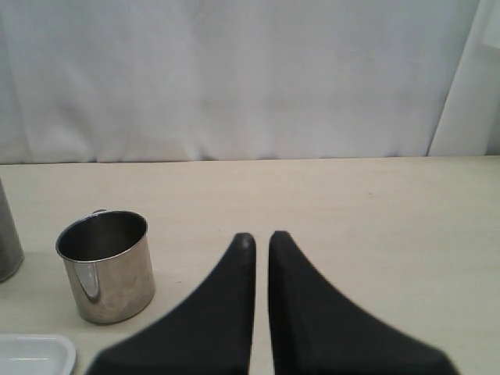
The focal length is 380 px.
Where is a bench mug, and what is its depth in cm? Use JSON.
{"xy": [106, 265], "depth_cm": 34.3}
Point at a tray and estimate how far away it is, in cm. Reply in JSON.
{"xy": [35, 355], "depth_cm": 34.4}
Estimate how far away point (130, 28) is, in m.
0.617
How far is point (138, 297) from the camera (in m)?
0.382
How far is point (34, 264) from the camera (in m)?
0.464
